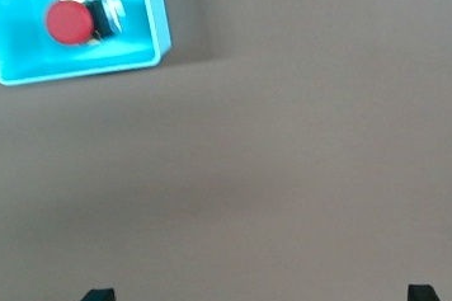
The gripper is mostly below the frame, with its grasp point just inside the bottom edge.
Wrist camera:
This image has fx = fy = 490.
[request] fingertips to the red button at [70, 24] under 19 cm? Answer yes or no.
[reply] no
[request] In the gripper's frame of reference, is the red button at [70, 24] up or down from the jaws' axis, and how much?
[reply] up by 11.3 cm
